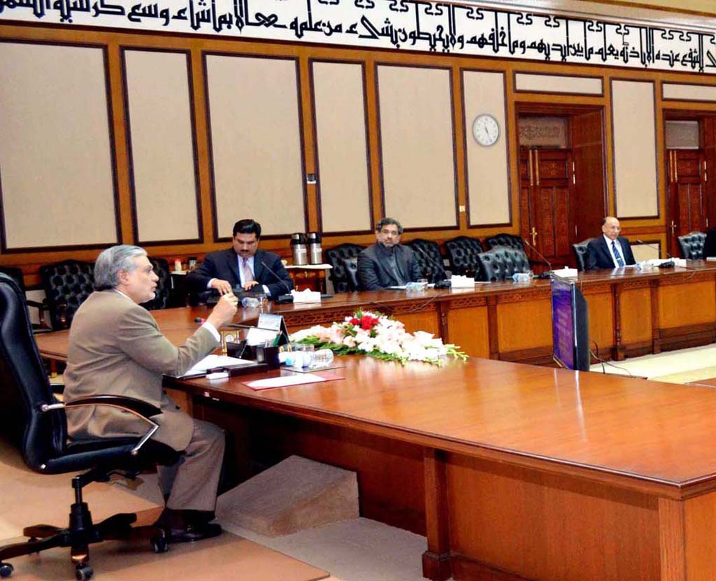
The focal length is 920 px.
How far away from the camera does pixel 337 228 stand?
916cm

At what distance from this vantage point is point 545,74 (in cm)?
1062

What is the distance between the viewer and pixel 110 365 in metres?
3.21

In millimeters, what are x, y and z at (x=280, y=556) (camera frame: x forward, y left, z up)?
(3230, 271, -935)

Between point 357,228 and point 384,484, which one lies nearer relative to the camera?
point 384,484

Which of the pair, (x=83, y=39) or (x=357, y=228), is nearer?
(x=83, y=39)

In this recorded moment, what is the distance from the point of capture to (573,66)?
1085 centimetres

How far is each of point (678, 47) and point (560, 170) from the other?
2.29m

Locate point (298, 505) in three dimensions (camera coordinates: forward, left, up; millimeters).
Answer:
(3490, 227, -814)

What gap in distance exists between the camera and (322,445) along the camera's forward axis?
387cm

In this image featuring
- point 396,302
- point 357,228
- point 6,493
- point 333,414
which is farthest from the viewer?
point 357,228

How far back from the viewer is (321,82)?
9.05 metres

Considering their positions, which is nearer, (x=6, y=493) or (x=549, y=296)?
(x=6, y=493)

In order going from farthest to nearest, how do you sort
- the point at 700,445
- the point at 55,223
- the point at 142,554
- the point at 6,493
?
1. the point at 55,223
2. the point at 6,493
3. the point at 142,554
4. the point at 700,445

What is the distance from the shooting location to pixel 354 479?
363 cm

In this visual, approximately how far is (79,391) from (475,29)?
25.9 feet

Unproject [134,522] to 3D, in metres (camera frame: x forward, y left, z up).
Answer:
(3.59, 0.87, -0.91)

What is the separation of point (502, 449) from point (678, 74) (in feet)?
35.3

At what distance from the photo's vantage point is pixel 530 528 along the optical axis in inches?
106

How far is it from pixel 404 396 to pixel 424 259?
6.34 metres

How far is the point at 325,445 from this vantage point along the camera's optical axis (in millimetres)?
3857

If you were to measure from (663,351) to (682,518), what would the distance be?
223 inches

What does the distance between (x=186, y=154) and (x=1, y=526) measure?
5081mm
